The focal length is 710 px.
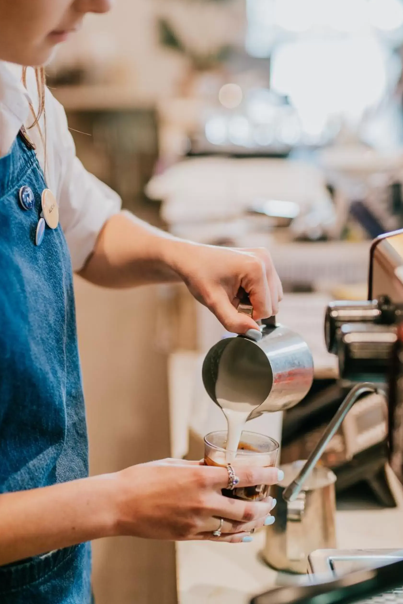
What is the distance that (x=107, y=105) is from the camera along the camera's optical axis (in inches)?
204

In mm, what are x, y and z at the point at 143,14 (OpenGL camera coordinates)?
(-442, 2184, -5374)

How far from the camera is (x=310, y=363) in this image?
969 millimetres

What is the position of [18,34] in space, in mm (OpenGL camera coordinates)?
(-174, 254, -672)

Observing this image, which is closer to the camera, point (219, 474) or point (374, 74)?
point (219, 474)

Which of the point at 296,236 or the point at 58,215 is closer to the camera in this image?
the point at 58,215

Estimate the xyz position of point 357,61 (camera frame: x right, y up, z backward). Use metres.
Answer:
(1.09, 1.68, -4.94)

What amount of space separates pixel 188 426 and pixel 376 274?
0.48 meters

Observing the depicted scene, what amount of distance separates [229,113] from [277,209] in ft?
5.48

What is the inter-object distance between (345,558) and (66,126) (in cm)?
71

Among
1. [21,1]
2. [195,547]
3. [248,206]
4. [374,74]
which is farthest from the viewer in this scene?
[374,74]

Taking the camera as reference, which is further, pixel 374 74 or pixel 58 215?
pixel 374 74

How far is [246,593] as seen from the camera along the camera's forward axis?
99 centimetres

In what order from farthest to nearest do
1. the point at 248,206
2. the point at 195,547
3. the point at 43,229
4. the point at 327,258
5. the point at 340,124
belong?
the point at 340,124 > the point at 248,206 > the point at 327,258 > the point at 195,547 > the point at 43,229

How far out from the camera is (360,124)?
4.11 metres

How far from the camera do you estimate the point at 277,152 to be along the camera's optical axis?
355 cm

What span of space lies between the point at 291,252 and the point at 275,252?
6 centimetres

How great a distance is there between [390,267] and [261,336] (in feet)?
0.60

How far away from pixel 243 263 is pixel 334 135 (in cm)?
326

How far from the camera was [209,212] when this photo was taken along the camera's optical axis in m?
2.61

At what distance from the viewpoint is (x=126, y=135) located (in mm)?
5290

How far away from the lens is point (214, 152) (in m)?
3.46

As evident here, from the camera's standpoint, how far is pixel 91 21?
17.1ft
